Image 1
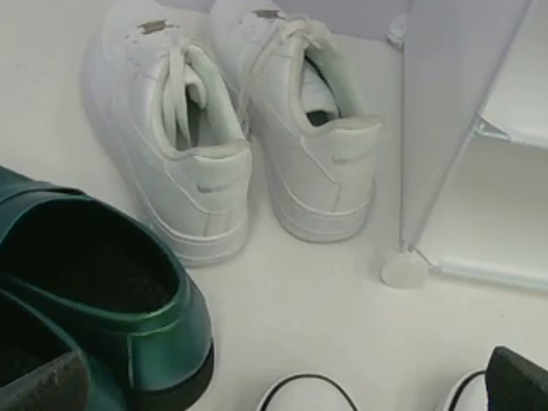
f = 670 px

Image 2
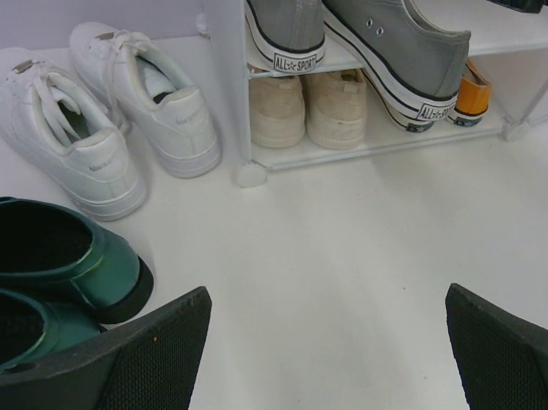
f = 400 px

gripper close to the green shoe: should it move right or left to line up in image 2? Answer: Left
